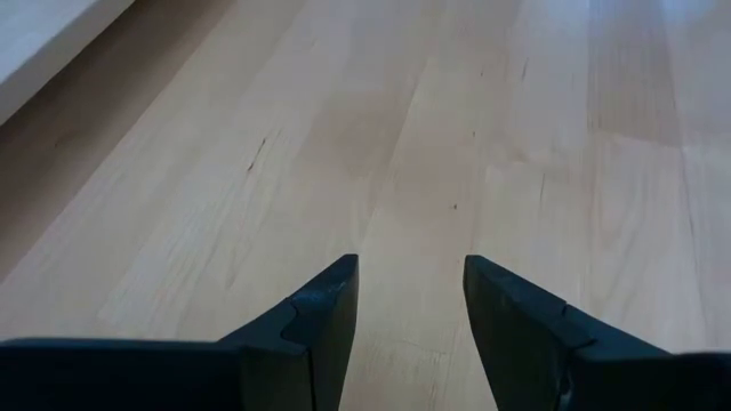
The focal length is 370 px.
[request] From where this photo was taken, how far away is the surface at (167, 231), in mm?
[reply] Looks like 154 mm.
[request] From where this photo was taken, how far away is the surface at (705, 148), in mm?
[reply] Looks like 178 mm.
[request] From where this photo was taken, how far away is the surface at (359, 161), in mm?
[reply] Looks like 173 mm.
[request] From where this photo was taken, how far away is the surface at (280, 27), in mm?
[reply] Looks like 226 mm.
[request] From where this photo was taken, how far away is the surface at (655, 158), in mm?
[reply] Looks like 175 mm.
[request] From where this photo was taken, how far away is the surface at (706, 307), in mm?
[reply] Looks like 137 mm.
